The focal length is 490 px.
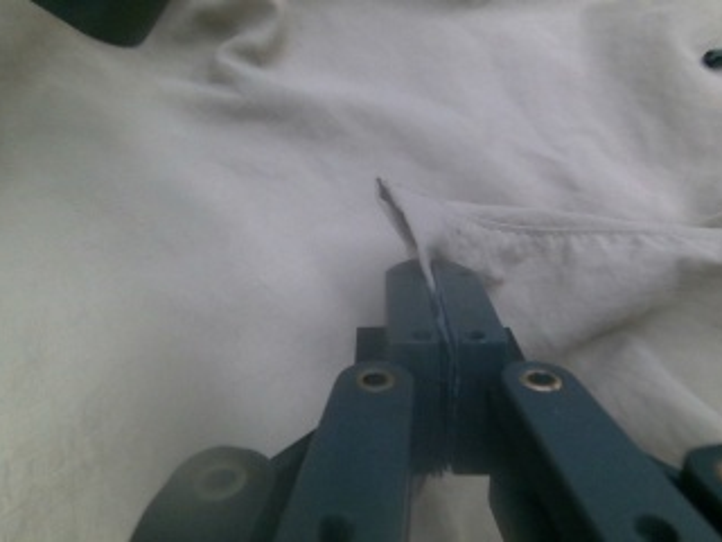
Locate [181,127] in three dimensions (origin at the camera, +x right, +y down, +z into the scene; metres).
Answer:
(-0.061, -0.049, 0.168)

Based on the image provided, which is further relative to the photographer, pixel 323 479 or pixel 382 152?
pixel 382 152

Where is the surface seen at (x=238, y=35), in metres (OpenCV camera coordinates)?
(-0.047, -0.090, 0.189)

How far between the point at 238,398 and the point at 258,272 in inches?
1.43

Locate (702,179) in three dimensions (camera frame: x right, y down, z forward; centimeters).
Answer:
(11.8, -3.2, 16.3)

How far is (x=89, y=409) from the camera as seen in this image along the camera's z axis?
0.12 meters

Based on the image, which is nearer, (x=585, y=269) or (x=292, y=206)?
(x=585, y=269)

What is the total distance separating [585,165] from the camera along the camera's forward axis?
0.546 ft

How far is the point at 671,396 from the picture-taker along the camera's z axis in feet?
0.32

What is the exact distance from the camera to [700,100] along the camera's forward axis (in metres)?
0.17

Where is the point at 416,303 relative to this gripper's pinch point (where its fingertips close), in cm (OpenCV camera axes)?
(-0.4, -0.1, -2.4)

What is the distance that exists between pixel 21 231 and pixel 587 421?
0.16 meters

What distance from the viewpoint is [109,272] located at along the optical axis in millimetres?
140

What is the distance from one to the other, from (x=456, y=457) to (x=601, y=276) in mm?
57

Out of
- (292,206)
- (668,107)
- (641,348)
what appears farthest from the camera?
(668,107)

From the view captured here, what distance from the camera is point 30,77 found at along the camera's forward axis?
0.18 meters

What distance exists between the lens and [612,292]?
0.345ft

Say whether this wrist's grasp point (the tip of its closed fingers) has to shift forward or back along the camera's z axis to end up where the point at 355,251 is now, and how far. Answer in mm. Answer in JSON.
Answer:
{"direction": "forward", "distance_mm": 34}

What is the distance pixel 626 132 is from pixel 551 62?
0.04 m

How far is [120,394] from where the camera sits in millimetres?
123

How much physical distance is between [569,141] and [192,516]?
0.554 feet

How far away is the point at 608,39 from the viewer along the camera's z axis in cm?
20.3

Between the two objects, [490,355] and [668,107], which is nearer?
[490,355]

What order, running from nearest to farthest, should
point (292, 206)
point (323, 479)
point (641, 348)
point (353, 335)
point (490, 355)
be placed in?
point (323, 479)
point (490, 355)
point (641, 348)
point (353, 335)
point (292, 206)

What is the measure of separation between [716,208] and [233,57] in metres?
0.18

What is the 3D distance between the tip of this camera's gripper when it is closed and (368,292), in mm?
30

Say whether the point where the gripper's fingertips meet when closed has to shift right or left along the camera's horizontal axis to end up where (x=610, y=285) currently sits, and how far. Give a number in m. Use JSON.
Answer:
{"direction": "right", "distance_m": 0.041}
